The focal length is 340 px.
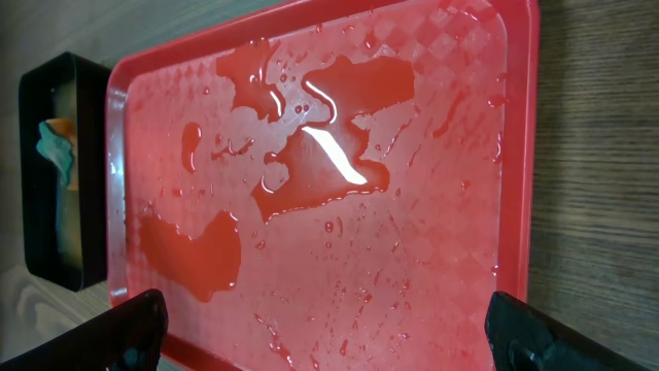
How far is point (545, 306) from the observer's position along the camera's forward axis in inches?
6.47

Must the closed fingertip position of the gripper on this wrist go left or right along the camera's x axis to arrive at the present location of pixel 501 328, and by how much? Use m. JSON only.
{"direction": "right", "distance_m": 0.046}

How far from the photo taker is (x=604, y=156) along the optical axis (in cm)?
15.1

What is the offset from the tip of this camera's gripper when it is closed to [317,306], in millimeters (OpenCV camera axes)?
(-6, 51, 141)

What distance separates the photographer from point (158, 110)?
0.335m

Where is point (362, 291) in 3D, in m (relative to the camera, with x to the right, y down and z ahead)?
(0.024, 0.069, 0.216)

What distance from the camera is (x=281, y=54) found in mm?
247

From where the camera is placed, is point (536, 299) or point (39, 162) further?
point (39, 162)

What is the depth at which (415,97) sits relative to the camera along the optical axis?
0.194 m

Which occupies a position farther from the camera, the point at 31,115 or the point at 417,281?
the point at 31,115

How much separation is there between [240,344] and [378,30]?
26.3 centimetres

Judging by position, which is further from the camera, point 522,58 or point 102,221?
point 102,221

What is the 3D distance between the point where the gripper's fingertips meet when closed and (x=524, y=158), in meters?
0.120

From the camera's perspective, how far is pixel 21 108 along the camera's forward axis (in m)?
0.443

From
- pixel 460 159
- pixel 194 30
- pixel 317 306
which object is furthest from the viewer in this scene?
pixel 194 30

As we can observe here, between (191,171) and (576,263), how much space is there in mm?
291

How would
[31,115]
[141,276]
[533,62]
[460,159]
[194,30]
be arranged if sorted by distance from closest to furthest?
1. [533,62]
2. [460,159]
3. [194,30]
4. [141,276]
5. [31,115]

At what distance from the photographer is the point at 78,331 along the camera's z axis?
67 mm

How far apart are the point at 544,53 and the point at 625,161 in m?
0.062

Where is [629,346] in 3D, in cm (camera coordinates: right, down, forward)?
(13.5, 7.2, 14.8)

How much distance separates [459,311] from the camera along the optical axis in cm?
18.4

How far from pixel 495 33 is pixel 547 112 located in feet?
0.159

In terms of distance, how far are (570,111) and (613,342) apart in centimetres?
10.8

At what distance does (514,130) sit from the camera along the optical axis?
6.39 inches

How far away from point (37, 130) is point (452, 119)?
54.3cm

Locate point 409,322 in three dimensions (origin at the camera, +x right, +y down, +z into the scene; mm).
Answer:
(50, 83, 200)

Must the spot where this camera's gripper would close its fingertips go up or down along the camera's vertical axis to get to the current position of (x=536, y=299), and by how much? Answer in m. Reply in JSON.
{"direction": "down", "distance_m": 0.023}
